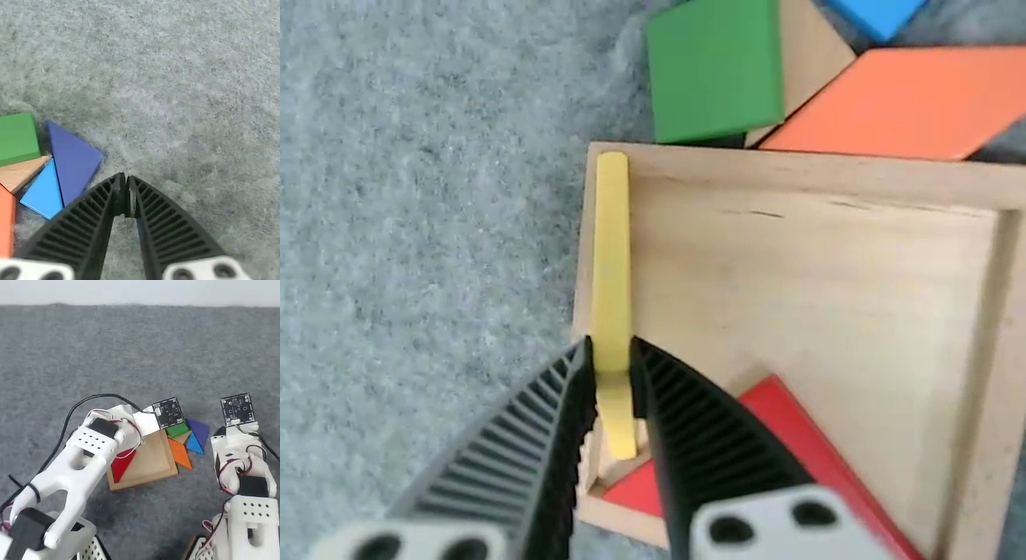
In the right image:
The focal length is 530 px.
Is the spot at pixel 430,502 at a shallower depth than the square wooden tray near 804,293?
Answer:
yes
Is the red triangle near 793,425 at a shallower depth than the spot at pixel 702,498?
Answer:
no
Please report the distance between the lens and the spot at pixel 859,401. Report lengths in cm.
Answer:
Around 14.1 centimeters.
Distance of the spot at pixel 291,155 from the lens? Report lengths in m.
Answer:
It's roughly 0.192 meters from the lens.
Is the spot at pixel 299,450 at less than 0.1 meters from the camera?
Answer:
no
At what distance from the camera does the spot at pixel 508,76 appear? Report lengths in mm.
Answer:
Roughly 161 millimeters from the viewpoint.
